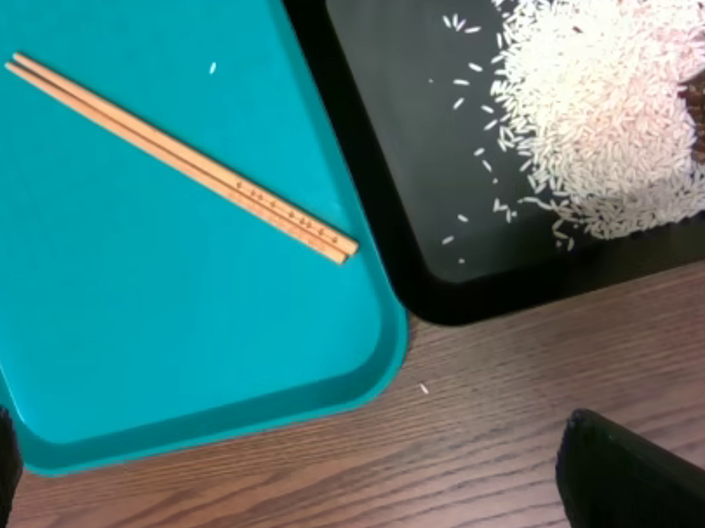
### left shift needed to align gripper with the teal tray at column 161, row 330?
yep

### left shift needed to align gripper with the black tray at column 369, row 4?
nope

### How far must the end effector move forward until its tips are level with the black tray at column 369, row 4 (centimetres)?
22.2 centimetres along the approach axis.

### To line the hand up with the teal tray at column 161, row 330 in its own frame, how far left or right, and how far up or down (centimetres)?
It's 7.7 centimetres to the left and 12.7 centimetres down.

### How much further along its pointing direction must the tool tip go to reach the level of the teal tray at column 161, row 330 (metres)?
Still 0.216 metres.

